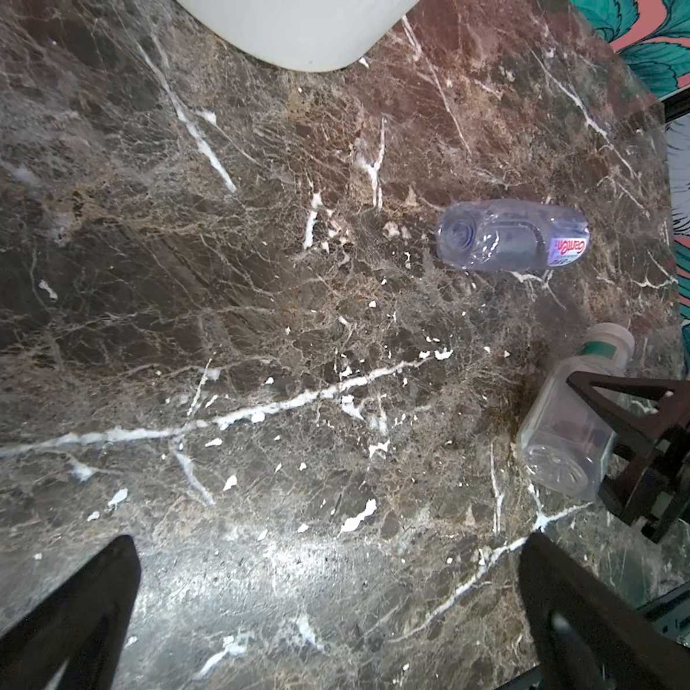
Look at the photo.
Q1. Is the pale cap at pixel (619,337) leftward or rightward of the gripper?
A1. Right.

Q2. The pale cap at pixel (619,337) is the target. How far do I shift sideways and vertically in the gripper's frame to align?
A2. 0.282 m to the right, then 0.080 m down.

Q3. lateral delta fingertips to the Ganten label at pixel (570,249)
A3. 0.218 m to the right.

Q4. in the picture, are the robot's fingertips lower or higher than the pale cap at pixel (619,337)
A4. Lower.

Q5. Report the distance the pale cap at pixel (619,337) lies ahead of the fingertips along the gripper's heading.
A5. 0.261 m.

